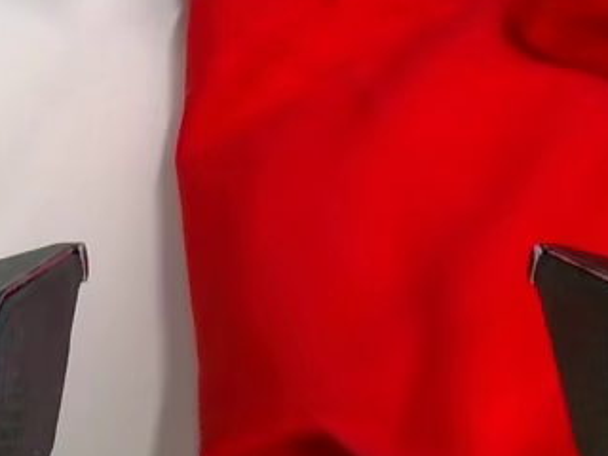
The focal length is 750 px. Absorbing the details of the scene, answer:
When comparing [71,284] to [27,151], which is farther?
[27,151]

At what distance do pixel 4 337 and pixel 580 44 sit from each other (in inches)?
7.70

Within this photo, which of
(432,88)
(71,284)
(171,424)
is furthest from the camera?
(432,88)

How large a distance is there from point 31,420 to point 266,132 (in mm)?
112

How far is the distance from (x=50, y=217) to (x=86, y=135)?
28 millimetres

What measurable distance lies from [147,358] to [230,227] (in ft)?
0.108

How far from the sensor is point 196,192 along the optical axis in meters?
0.170

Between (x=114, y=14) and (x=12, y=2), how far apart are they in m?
0.030

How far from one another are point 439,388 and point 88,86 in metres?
0.122

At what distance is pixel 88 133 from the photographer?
0.607ft

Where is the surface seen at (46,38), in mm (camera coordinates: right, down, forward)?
(-73, -54, 206)

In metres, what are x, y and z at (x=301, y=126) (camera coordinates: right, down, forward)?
(-0.001, -0.025, 0.183)

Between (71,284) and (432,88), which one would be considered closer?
(71,284)

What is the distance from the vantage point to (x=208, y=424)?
137 mm

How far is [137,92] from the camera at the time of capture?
0.647 ft

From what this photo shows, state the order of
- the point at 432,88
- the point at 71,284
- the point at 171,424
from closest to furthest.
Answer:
the point at 71,284 < the point at 171,424 < the point at 432,88

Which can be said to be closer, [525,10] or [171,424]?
[171,424]

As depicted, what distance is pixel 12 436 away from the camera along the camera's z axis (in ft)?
0.238

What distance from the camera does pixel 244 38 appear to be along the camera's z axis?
0.654ft

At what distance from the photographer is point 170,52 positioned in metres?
0.210

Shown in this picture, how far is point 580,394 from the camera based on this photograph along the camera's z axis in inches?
3.51

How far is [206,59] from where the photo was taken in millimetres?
194

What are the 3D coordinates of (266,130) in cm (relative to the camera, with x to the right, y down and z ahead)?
(-0.9, -2.4, 18.1)
